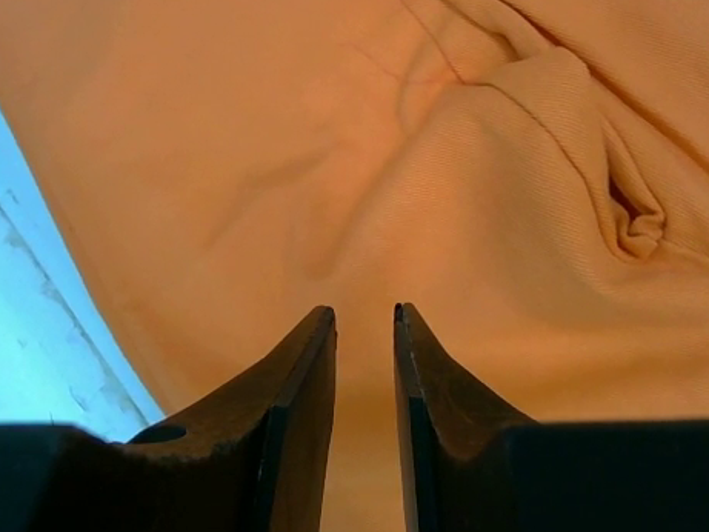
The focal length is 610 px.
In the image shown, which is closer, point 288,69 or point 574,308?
point 574,308

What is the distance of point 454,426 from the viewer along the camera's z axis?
0.08m

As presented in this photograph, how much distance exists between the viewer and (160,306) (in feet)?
1.10

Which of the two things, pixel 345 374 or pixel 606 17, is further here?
pixel 345 374

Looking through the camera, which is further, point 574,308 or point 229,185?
point 229,185

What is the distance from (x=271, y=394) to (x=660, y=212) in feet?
0.62

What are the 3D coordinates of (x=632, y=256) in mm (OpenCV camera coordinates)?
(107, -4, 228)

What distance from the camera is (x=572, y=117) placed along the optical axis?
0.698 ft

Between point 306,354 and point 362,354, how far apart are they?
6.70 inches

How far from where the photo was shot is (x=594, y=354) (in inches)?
9.41

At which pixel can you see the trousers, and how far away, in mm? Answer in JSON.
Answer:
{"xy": [200, 66], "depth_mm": 323}

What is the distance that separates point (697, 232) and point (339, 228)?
0.15 m

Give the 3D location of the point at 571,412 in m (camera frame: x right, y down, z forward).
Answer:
(0.089, 0.060, 0.246)

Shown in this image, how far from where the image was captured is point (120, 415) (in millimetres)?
352

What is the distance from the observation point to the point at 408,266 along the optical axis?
0.868 feet

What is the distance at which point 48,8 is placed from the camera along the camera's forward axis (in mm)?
367

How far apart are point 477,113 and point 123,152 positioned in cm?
21.1

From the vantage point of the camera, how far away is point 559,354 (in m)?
0.24
